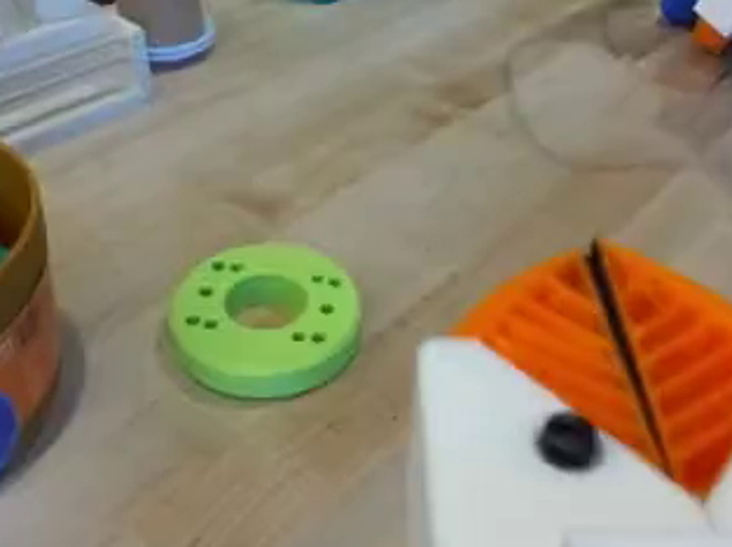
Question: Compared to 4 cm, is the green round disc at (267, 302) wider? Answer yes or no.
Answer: yes

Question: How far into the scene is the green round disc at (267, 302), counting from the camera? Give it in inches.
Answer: 16.2 in

